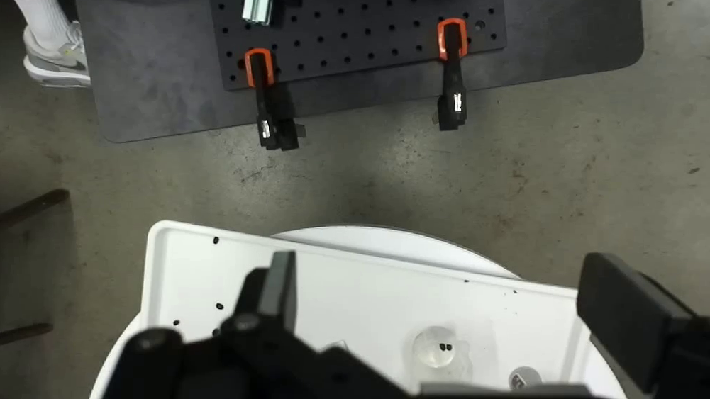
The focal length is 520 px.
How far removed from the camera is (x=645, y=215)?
1604mm

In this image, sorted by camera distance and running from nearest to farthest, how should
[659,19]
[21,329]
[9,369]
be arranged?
[659,19] → [21,329] → [9,369]

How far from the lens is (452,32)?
1.854ft

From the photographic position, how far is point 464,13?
578 mm

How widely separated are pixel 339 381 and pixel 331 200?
61.65 inches

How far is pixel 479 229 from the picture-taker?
163.9cm

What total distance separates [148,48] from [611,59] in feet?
1.726

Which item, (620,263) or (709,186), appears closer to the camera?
(620,263)

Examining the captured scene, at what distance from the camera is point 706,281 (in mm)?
1621

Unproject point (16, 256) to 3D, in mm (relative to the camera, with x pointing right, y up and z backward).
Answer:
(-1157, -197, -1736)

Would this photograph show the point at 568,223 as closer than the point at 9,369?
Yes

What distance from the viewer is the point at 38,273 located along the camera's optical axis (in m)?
1.739

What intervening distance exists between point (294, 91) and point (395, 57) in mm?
122

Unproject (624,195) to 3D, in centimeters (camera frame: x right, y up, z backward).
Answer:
(81.0, 1.2, -159.9)

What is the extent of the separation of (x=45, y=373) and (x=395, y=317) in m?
1.593

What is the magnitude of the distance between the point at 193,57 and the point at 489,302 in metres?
0.521

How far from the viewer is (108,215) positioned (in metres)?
1.699

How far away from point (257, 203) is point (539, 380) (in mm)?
1103

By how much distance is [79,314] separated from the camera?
5.739 feet

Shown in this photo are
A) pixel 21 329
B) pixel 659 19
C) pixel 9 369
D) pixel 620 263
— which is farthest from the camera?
pixel 9 369

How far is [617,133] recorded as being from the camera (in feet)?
5.167

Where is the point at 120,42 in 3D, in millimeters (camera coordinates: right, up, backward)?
(-277, 186, -611)

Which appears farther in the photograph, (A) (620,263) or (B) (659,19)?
(B) (659,19)
